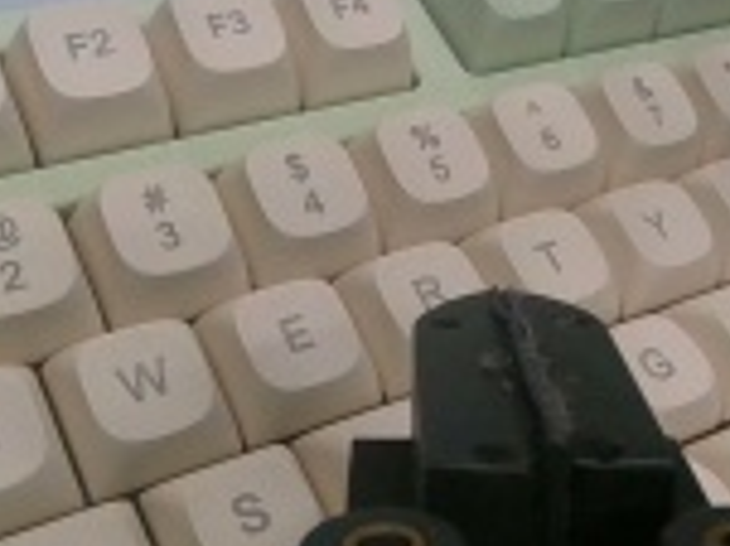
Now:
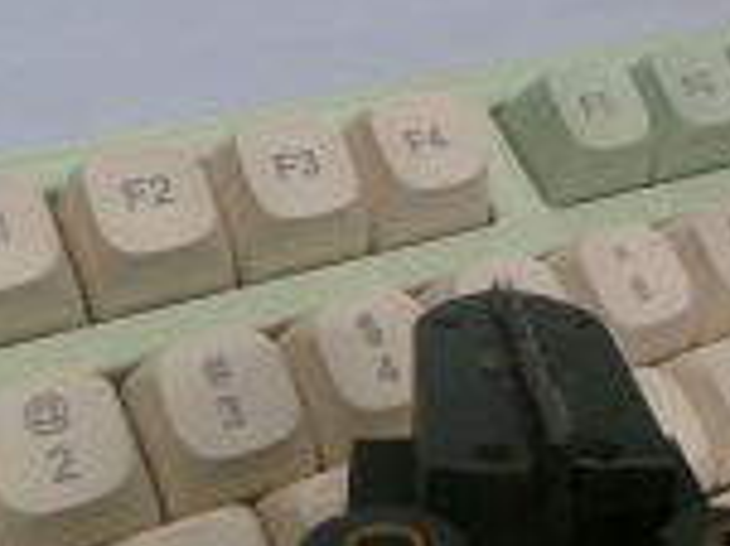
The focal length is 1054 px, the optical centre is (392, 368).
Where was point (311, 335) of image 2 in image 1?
[243, 173]
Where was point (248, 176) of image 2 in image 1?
[183, 33]
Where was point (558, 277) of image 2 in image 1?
[475, 132]
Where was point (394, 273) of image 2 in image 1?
[323, 126]
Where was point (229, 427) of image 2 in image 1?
[166, 248]
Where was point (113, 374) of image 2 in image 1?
[61, 208]
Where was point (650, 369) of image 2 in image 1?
[559, 210]
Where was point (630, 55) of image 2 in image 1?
out of view
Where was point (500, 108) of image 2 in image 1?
out of view
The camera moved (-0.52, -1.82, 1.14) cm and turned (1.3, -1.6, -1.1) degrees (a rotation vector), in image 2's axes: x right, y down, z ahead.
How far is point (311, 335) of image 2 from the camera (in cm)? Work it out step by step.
Match in image 1: (243, 173)
Lens distortion: small
Without the rotation = (243, 173) rotated by (-1.3, 1.6, 1.1) degrees = (277, 196)
Shift in y = 196 - 335 = -139 px
Pixels from centre = 196 - 368 = -172 px
Depth = (focal length * move down - pixels from centre * move ahead) / shift = (1054 * (-1.82) - (-172) * 1.14) / (-139) = (-1918.28 - (-196.08)) / (-139) = -1722.2 / (-139) = 12.4 cm
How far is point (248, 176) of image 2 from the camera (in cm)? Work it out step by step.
Match in image 1: (183, 33)
Lens distortion: small
Without the rotation = (183, 33) rotated by (-1.3, 1.6, 1.1) degrees = (221, 57)
Shift in y = 57 - 176 = -119 px
Pixels from centre = 57 - 368 = -311 px
Depth = (focal length * move down - pixels from centre * move ahead) / shift = (1054 * (-1.82) - (-311) * 1.14) / (-119) = (-1918.28 - (-354.54)) / (-119) = -1563.74 / (-119) = 13.1 cm
